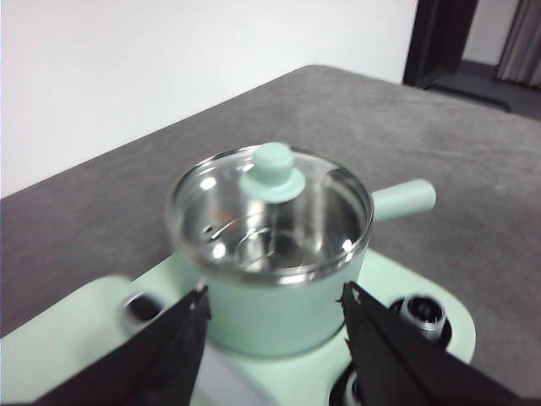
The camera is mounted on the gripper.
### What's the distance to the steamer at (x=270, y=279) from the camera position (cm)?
Approximately 23.9 cm.

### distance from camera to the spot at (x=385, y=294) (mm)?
Roughly 337 mm.

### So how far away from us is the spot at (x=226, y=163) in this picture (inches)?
12.9 in.

